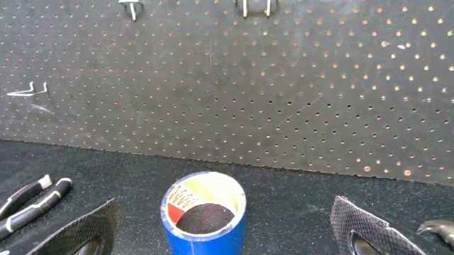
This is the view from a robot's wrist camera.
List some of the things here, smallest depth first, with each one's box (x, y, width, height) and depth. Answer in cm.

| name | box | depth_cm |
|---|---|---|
| metal tool | [0, 175, 72, 65] | 27.6 |
| blue tape roll | [160, 172, 86, 83] | 28.8 |
| black pegboard | [0, 0, 454, 185] | 29.1 |

